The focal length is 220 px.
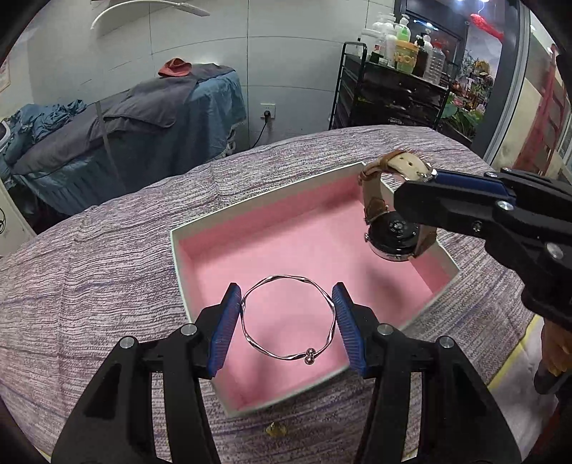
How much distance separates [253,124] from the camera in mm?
1188

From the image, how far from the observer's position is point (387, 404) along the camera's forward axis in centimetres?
4.1

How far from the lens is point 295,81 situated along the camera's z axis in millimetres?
980

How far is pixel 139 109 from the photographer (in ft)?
1.52

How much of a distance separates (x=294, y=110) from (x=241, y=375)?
4.128 feet

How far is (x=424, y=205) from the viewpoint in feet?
0.25

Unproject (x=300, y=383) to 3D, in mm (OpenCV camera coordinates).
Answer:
(11, 116, 137)

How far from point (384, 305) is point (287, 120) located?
1.22 meters

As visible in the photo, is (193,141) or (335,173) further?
(193,141)

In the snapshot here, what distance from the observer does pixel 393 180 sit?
260 millimetres

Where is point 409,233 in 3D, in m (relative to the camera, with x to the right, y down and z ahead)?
(0.070, 0.002, 0.110)

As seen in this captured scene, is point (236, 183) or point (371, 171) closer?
point (371, 171)

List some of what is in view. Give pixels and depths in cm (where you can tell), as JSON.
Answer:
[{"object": "bedspread", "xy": [107, 268], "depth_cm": 18.8}, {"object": "thin twisted silver bangle", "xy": [257, 344]}, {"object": "watch", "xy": [393, 236], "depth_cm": 11.4}]

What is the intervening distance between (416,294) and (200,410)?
19.7cm

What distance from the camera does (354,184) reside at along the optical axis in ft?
0.75

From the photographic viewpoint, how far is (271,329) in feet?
0.54

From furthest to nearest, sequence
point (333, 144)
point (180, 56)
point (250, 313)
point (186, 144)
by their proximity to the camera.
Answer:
point (180, 56) > point (186, 144) > point (333, 144) > point (250, 313)

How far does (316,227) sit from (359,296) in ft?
0.27
